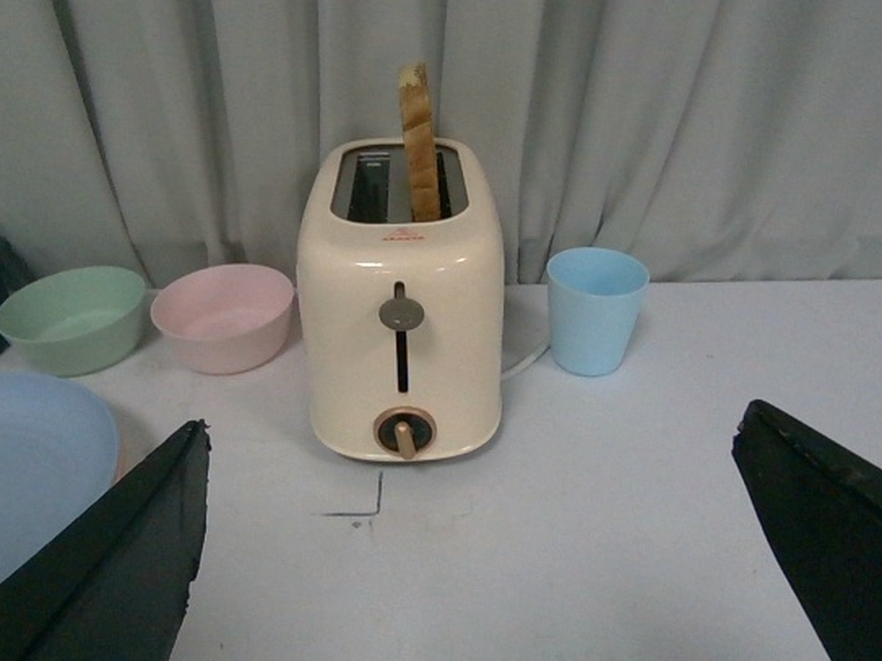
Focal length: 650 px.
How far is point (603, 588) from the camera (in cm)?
35.2
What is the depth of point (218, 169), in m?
0.560
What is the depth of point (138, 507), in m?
0.080
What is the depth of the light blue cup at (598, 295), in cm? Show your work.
Actual size ≈ 10.1 cm
Opposite edges: (598, 249), (598, 375)
Apparent size = 375 - 249 = 126 px
Distance = focal length × actual size / apparent size = 650 × 10.1 / 126 = 52.1 cm
